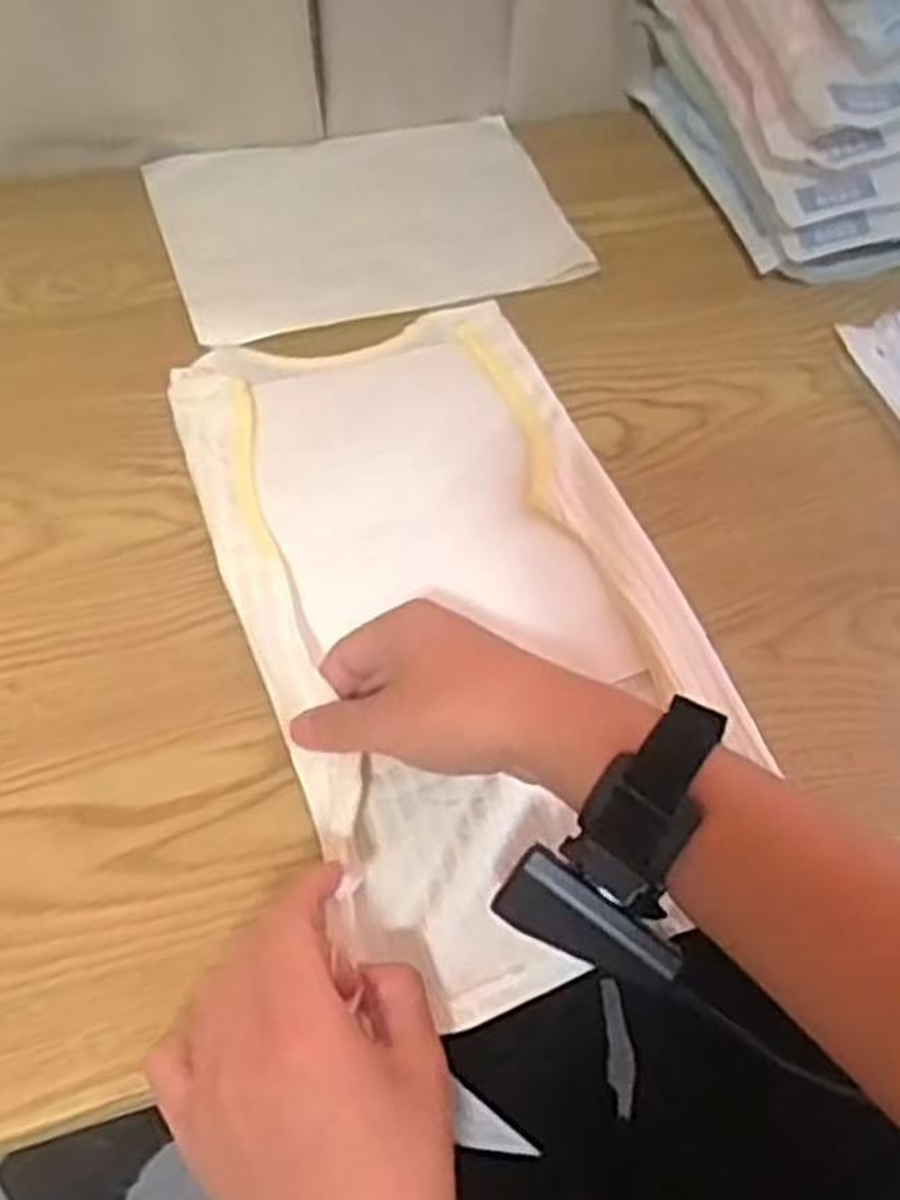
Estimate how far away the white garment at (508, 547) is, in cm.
51.5
